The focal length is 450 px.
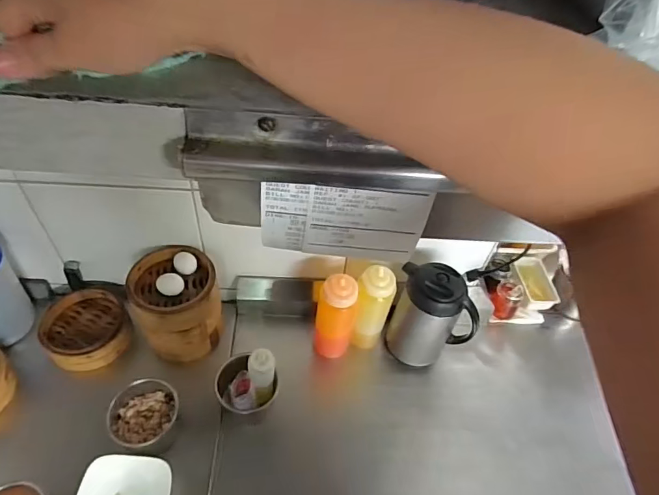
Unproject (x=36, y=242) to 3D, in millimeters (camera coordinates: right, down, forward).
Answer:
(-607, -10, 931)

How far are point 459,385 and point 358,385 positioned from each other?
23.7 cm

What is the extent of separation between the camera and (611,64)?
18.4 cm

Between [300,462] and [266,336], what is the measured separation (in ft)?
1.008

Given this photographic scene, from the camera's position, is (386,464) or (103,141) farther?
(386,464)

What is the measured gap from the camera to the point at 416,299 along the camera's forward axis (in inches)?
33.59

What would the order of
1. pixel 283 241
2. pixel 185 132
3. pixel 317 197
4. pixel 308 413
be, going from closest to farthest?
pixel 185 132, pixel 317 197, pixel 283 241, pixel 308 413

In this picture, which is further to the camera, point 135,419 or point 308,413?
point 308,413

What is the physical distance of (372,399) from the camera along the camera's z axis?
1048 millimetres

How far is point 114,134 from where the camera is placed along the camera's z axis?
25.5 cm

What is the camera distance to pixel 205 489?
0.819 metres

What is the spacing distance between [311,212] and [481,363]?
825mm

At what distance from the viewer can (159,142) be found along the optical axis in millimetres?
258

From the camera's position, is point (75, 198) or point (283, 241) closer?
point (283, 241)

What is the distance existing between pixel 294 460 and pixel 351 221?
0.920 metres

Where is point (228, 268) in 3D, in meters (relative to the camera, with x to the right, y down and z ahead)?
(-0.228, 0.048, 1.013)

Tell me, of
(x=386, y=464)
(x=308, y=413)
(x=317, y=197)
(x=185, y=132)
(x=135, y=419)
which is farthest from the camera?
(x=308, y=413)

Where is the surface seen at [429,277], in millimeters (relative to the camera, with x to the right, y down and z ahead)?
(189, 56, 853)

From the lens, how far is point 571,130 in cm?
19.1

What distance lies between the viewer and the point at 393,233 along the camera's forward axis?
0.318 m

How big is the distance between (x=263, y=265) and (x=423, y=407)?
1.550 ft

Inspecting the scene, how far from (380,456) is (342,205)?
850 mm

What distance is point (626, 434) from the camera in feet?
0.548
